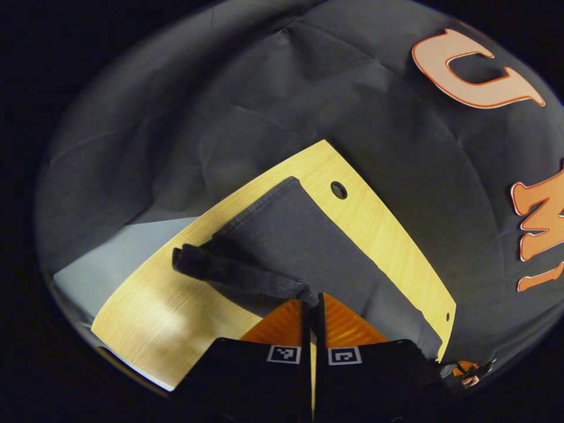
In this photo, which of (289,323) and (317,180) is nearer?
(289,323)

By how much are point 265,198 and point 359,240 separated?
247mm

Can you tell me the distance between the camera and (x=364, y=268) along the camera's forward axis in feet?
1.22

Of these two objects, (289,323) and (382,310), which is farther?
(382,310)

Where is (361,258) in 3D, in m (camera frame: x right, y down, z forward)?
(0.176, 0.122, 0.383)

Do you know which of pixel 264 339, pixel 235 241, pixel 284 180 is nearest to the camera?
pixel 264 339

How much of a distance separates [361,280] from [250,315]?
245 millimetres

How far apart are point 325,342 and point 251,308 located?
183 mm

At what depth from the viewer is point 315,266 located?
0.32 m

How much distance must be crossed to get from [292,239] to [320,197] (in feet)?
0.47

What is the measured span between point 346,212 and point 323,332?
1.265 ft

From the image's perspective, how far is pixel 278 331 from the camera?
0.09 metres

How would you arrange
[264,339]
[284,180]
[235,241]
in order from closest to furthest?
[264,339], [235,241], [284,180]

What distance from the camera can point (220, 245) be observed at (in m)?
0.27

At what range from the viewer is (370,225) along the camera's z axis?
0.46 m

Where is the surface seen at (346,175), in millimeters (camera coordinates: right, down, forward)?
(181, -119, 506)

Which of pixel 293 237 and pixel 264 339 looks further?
pixel 293 237

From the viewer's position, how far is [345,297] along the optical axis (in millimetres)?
309

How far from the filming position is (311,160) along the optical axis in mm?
460

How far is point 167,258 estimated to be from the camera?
0.737ft

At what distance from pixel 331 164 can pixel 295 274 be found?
355mm

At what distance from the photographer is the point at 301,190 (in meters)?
0.40

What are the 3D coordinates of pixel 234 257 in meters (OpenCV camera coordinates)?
(-0.073, 0.075, 0.267)
